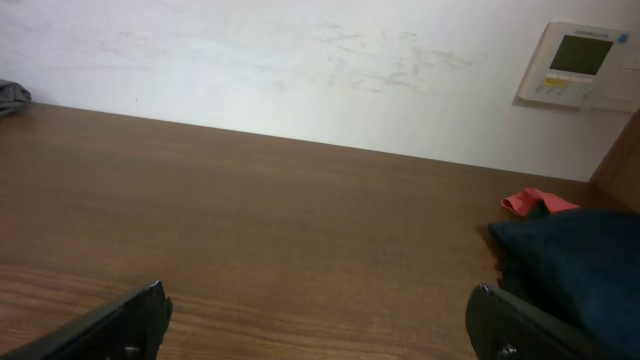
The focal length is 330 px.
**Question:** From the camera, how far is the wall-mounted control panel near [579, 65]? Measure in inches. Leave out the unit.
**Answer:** 20.8

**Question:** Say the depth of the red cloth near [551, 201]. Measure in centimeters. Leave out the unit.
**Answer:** 45.3

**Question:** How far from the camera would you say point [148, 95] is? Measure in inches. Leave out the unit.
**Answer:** 23.6

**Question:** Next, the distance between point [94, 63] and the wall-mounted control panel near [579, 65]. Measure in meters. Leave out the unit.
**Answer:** 0.832

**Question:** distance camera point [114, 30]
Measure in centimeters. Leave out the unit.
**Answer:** 54.6

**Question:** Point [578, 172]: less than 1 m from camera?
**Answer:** yes

